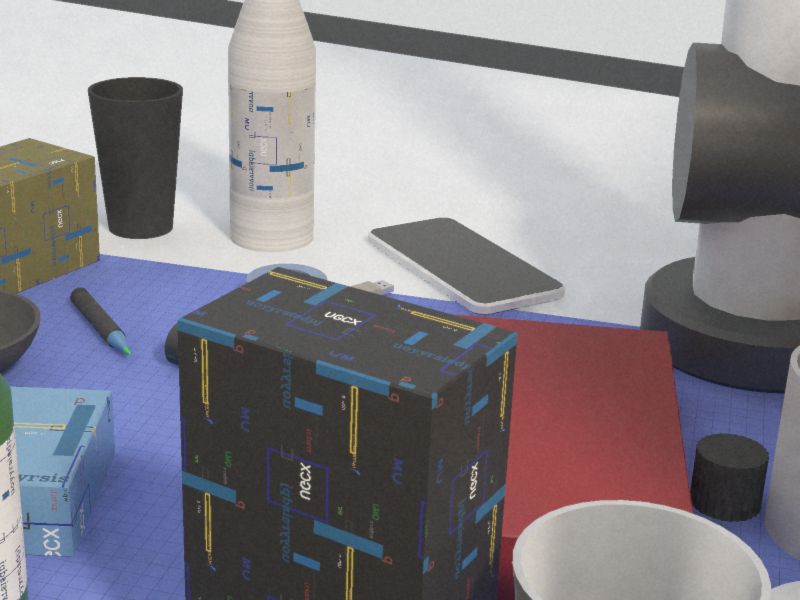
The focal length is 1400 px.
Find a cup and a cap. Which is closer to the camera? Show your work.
Cup: pixel (137, 152), depth ≈ 96.7 cm
Cap: pixel (729, 477), depth ≈ 67.4 cm
Compare the depths: 67.4 < 96.7
Closer: cap
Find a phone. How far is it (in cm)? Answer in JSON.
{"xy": [466, 265], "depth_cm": 95.3}
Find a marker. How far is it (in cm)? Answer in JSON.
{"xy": [99, 319], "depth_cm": 84.5}
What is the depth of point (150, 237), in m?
1.00
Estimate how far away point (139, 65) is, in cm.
144.6
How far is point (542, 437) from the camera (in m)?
0.68
